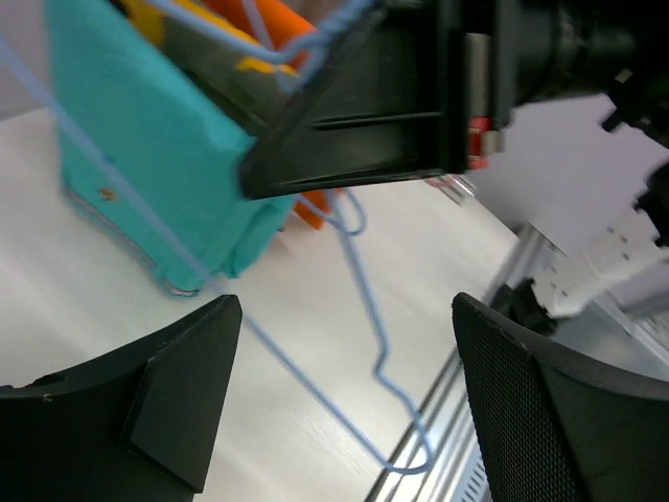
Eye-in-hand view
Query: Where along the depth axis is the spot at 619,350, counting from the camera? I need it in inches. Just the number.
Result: 32.2
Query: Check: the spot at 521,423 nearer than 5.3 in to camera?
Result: yes
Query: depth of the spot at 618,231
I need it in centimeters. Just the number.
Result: 46.8
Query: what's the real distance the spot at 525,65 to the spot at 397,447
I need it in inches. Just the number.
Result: 20.1
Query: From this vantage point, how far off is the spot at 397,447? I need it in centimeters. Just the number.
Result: 55.1
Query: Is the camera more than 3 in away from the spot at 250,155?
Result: yes
